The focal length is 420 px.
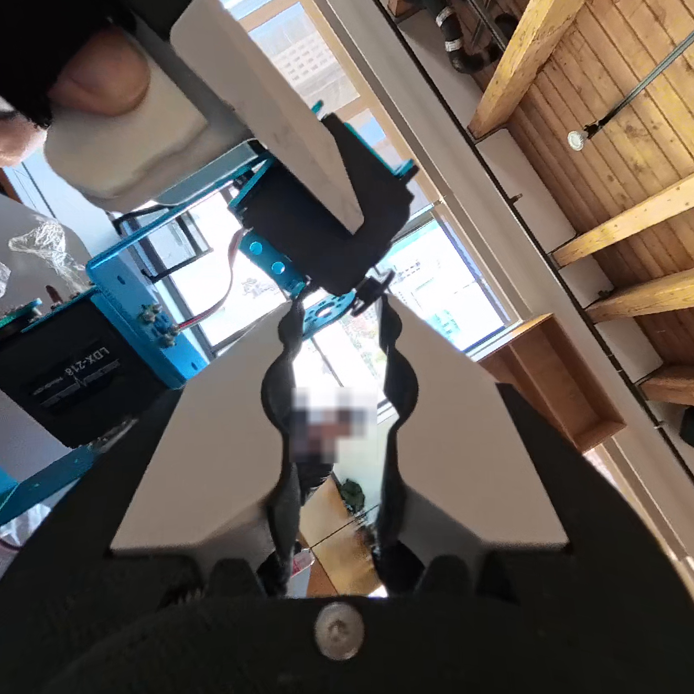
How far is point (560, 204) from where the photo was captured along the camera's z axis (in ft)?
11.055

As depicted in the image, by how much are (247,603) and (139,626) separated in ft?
0.042

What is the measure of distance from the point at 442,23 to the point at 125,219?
2.363 m

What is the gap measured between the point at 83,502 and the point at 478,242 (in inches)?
143.25

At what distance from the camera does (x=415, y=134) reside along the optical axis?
3455mm

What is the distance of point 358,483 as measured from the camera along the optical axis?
10.916 feet

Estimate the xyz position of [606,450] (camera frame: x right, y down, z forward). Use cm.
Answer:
(206.9, 81.0, 338.0)

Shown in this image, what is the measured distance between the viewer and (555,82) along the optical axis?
8.950 feet

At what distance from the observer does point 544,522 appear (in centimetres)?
6.7

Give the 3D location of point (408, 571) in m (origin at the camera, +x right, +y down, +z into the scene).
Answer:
(0.099, 0.354, 0.680)

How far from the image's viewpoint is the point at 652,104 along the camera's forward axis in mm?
2233

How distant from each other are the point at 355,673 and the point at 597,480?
0.051 meters

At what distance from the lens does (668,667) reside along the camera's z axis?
51mm

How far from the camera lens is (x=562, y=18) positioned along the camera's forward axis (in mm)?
2287

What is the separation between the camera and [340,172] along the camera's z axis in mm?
118

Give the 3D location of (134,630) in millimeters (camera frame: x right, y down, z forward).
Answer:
(-25, 34, 51)
